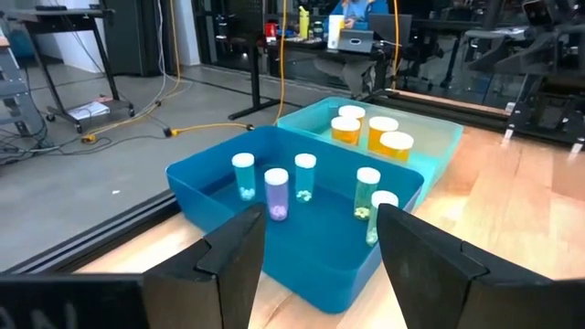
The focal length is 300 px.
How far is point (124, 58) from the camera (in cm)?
436.9
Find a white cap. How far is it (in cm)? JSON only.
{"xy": [368, 175], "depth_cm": 35.1}
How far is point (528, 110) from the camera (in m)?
0.615
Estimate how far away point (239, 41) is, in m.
2.569
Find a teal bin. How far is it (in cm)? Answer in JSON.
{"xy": [435, 132], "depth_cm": 50.4}
